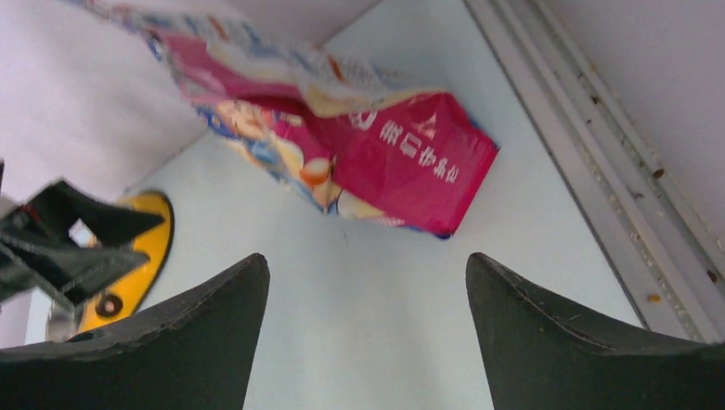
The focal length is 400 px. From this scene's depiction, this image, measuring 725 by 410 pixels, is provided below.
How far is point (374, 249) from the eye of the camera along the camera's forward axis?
46.8 cm

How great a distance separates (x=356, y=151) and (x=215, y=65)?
5.16 inches

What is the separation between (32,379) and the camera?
0.047m

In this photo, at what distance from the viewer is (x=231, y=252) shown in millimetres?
600

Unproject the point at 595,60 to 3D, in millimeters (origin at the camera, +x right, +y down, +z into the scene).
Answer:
(258, -160, 439)

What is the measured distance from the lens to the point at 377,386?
417 mm

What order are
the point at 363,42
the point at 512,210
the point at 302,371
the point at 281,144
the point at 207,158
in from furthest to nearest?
the point at 207,158 → the point at 363,42 → the point at 302,371 → the point at 512,210 → the point at 281,144

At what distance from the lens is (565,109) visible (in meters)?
0.415

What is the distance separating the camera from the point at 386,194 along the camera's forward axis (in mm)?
346

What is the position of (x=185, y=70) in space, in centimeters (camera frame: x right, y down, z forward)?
(-8.7, -6.5, 19.6)

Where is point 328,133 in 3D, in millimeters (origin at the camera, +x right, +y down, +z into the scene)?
(-25, -51, 288)

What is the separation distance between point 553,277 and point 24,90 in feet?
2.500

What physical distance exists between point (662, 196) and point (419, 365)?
0.281 meters

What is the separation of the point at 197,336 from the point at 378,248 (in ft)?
1.253

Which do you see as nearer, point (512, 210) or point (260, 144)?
point (260, 144)

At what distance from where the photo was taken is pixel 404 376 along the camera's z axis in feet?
1.330

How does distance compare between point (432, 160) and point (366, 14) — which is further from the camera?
point (366, 14)

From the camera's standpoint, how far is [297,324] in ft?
1.625

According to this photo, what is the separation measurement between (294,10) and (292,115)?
43.9 centimetres

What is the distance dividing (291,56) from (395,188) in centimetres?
13.8

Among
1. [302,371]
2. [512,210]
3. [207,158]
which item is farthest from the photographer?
[207,158]

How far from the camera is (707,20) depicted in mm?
377
